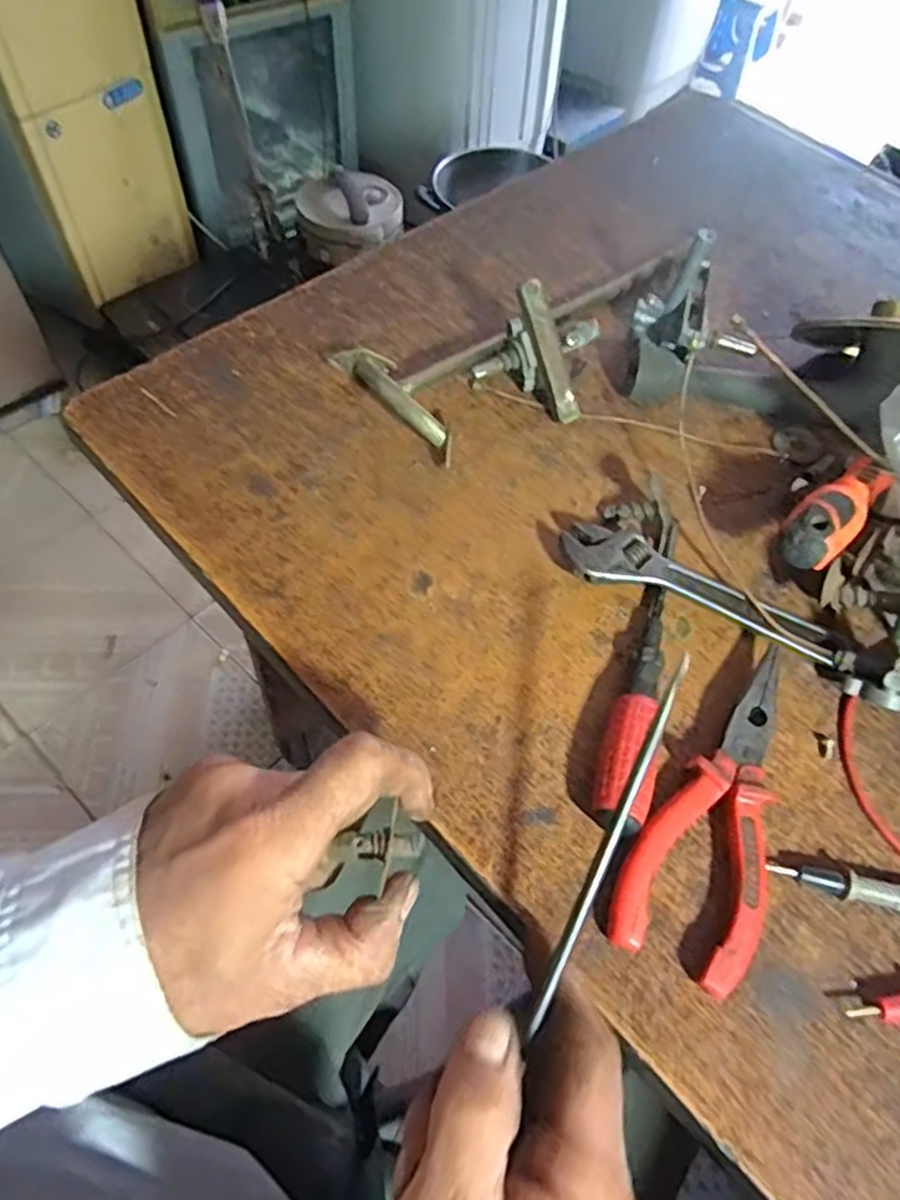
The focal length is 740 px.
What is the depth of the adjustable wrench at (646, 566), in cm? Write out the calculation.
Opposite edges: (561, 547), (856, 656)
Physical span across the line of sight ≈ 15.1 cm
Span in the image = sqrt((856 - 561)^2 + (656 - 547)^2) = 314 px
Depth = focal length * physical span / span in the image = 740 * 15.1 / 314 = 35.6 cm
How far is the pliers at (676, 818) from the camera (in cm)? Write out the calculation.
Opposite edges: (775, 645), (623, 950)
Physical span across the line of sight ≈ 14.2 cm
Span in the image = sqrt((775 - 623)^2 + (950 - 645)^2) = 341 px
Depth = focal length * physical span / span in the image = 740 * 14.2 / 341 = 30.8 cm
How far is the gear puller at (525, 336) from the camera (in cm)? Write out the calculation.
Opposite edges: (347, 373), (713, 236)
Physical span across the line of sight ≈ 22.0 cm
Span in the image = sqrt((713 - 347)^2 + (373 - 236)^2) = 391 px
Depth = focal length * physical span / span in the image = 740 * 22.0 / 391 = 41.6 cm
